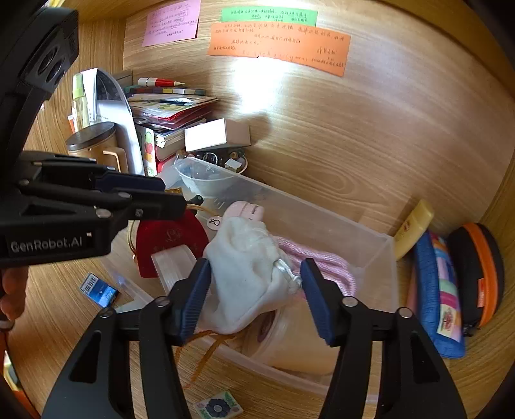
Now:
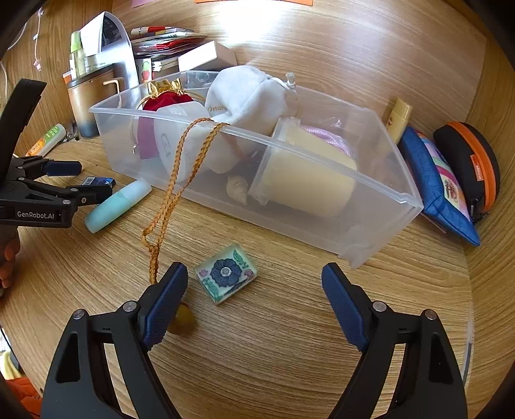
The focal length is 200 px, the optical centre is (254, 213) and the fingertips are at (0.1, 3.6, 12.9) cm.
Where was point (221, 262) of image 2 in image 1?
[214, 400]
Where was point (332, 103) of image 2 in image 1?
[348, 229]
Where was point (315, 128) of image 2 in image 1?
[325, 252]
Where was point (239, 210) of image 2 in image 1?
[235, 355]
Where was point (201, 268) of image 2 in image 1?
[199, 402]
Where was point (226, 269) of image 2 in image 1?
[218, 406]
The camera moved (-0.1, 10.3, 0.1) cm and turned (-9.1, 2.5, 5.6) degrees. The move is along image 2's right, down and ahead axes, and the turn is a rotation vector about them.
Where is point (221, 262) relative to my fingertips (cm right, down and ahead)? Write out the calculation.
Match in image 1: (214, 400)
Lens distortion: too large to triangulate
Estimated depth ≈ 12.2 cm
Right of the camera = (x - centre x) · depth / focal length = (221 - 254) · 12.2 / 200 = -2.0 cm
Down from the camera = (y - centre y) · depth / focal length = (262 - 213) · 12.2 / 200 = 3.0 cm
Offset = (right, down, depth) - fingertips = (-2.0, 3.0, 12.2) - (0.1, 3.6, 12.9) = (-2.1, -0.6, -0.7) cm
Between the fingers? maybe
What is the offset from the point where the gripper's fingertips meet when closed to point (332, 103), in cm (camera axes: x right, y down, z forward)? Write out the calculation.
Match in image 1: (348, 229)
Lens distortion: too large to triangulate
Estimated depth ≈ 19.2 cm
Right of the camera ≈ 9.1 cm
Down from the camera ≈ -12.7 cm
Offset = (right, down, depth) - fingertips = (9.1, -12.7, 19.2) - (0.1, 3.6, 12.9) = (9.0, -16.3, 6.3) cm
Between the fingers? no
